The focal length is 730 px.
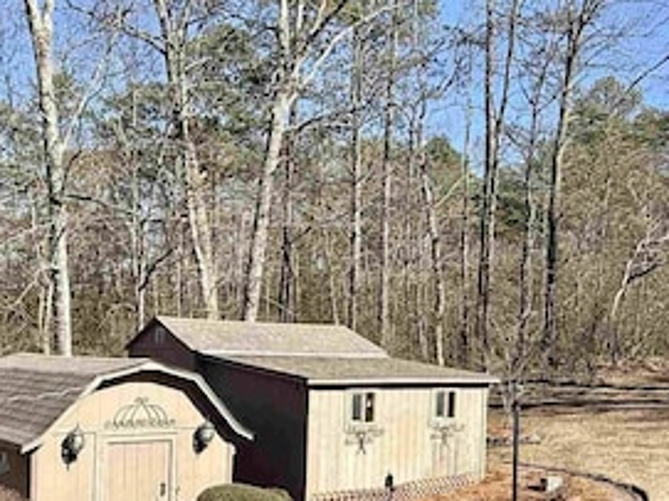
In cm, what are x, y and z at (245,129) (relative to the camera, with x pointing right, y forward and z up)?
(-249, 2111, 321)

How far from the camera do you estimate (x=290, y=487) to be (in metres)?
11.4

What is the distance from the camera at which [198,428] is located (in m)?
10.6

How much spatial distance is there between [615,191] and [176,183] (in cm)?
1625

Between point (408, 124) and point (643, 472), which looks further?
point (408, 124)

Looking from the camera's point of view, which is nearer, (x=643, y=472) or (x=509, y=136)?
(x=643, y=472)

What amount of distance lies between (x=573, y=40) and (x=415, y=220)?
8252 mm

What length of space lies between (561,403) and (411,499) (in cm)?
867

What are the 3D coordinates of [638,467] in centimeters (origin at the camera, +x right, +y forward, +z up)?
(557, 1316, -401)

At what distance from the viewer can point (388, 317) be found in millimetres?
24054

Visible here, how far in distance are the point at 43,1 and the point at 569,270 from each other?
18726 mm

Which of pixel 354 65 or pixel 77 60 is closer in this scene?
pixel 77 60

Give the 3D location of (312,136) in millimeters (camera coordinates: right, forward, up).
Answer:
(-730, 23947, 3397)

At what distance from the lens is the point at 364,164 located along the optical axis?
25.5 m

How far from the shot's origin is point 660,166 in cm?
3078

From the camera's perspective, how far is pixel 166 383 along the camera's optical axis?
10.3 m

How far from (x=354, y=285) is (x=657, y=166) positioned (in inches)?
613

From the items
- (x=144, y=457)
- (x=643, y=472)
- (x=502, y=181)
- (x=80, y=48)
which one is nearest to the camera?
(x=144, y=457)

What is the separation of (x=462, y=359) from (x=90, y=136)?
1388cm

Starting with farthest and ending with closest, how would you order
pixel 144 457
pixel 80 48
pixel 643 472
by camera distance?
pixel 80 48, pixel 643 472, pixel 144 457

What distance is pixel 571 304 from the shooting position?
25789 mm

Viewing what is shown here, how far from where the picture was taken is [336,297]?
26.5m

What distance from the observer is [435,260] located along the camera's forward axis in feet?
80.2
